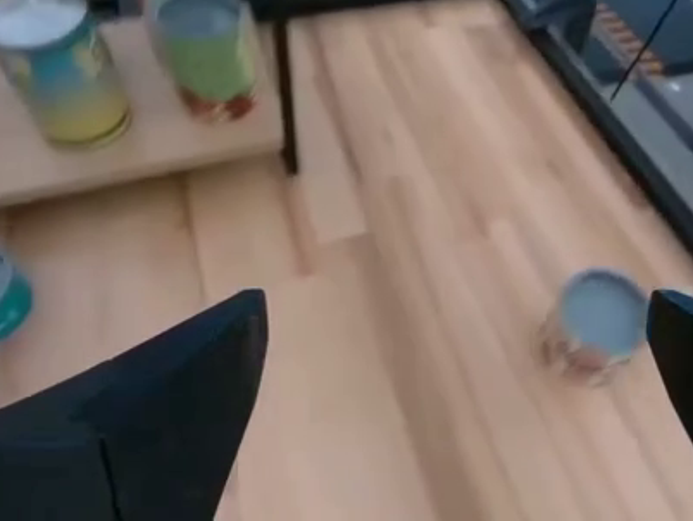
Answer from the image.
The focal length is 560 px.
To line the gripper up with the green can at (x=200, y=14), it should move 16.8 centimeters left and 4.9 centimeters up.
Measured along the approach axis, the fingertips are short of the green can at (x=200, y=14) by 34.4 centimeters.
